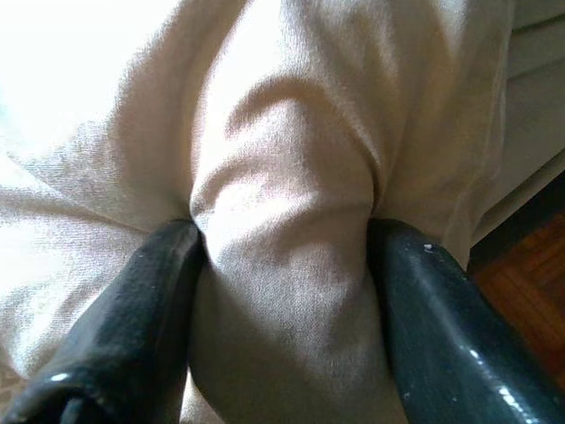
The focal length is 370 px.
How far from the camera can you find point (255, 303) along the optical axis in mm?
74

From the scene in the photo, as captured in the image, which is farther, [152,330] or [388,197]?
[388,197]

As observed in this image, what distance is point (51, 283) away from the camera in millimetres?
100

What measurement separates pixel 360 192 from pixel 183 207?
0.144ft

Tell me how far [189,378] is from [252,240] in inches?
1.43

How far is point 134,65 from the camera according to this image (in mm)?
74

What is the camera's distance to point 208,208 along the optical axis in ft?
0.264

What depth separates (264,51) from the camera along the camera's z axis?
0.071 m

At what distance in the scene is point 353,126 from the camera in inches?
2.94

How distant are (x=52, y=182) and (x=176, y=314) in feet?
0.162

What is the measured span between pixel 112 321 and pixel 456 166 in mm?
87

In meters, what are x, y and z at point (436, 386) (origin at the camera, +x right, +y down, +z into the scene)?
(0.026, 0.029, 0.061)

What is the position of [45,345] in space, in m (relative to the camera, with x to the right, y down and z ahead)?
(-0.066, 0.037, 0.100)

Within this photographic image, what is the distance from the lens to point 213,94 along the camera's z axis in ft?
0.249

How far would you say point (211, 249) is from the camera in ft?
0.256

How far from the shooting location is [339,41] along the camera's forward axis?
70 mm

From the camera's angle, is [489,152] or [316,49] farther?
[489,152]

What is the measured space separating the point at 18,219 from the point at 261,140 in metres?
0.079

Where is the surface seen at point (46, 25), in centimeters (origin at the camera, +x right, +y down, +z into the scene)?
(-5.6, -4.4, 8.5)

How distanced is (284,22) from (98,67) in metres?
0.042
